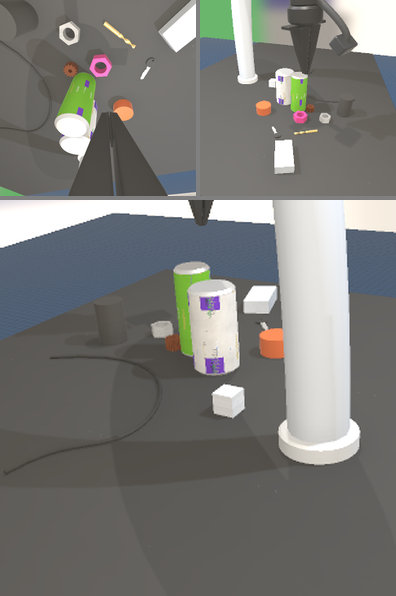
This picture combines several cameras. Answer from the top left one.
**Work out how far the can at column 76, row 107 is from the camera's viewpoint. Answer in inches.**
Roughly 7.5 in

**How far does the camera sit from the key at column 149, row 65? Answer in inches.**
Roughly 10.1 in

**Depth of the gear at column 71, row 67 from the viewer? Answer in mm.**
Roughly 256 mm

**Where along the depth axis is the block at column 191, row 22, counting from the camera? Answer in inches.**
Roughly 7.5 in

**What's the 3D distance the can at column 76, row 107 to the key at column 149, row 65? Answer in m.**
Roughly 0.172 m

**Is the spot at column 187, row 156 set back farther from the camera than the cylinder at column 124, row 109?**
Yes

